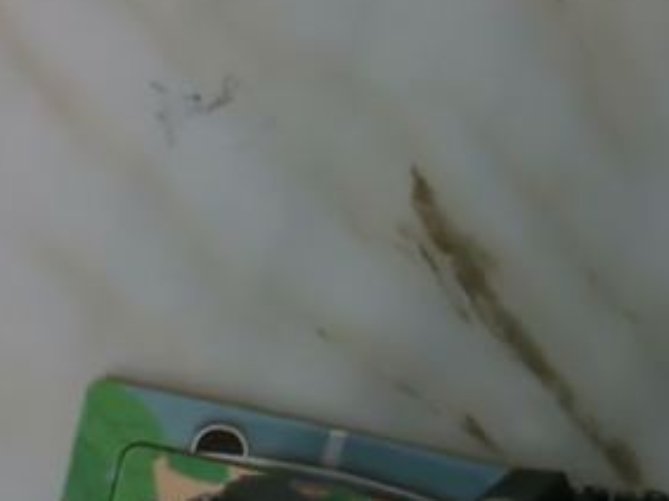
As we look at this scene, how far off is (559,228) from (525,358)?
33 millimetres

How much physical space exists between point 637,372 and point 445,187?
0.217ft

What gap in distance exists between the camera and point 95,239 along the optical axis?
0.890ft

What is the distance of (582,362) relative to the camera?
0.26m

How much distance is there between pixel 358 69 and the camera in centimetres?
26.4

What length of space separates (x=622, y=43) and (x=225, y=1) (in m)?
0.10

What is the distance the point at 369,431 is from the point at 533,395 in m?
0.04

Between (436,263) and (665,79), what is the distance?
7.3 cm

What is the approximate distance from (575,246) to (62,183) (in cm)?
12.9

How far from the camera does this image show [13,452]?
0.28 metres

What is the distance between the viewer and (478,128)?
0.861 ft

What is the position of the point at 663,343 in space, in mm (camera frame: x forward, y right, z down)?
(262, 82, 23)

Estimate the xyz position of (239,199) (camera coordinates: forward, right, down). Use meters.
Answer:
(0.268, -0.023, -0.013)

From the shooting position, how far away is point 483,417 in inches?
10.51

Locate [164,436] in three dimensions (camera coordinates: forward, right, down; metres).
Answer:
(0.269, -0.041, 0.045)

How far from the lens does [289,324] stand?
269mm

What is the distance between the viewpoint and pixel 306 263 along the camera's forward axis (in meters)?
0.27

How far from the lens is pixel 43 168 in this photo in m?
0.27
